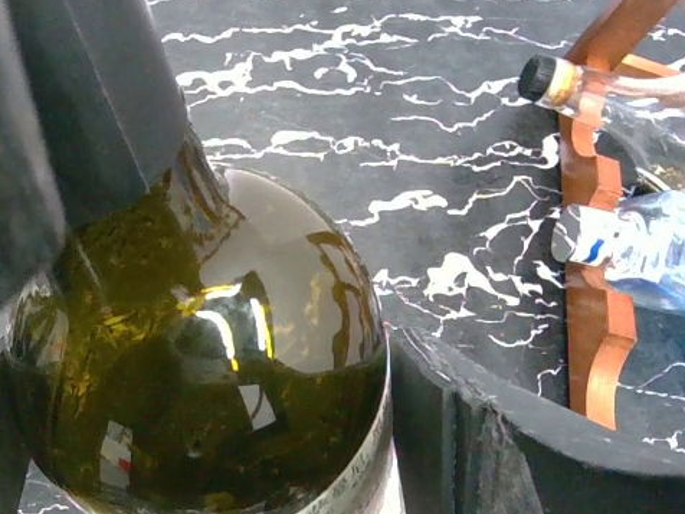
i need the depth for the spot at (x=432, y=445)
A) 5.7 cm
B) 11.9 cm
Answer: B)
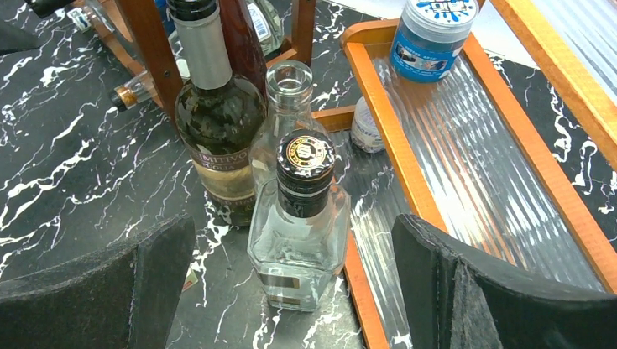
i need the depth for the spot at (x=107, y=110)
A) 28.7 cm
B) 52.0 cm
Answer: B)
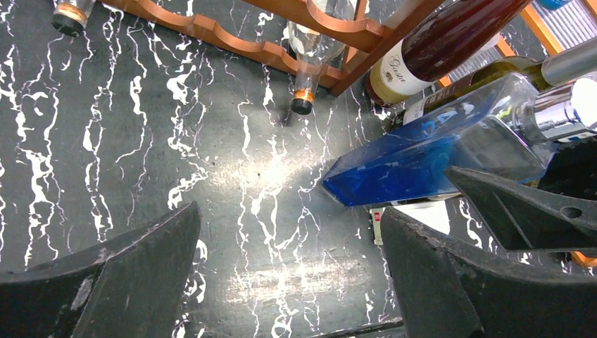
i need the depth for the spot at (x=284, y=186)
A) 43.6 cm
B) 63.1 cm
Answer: A)
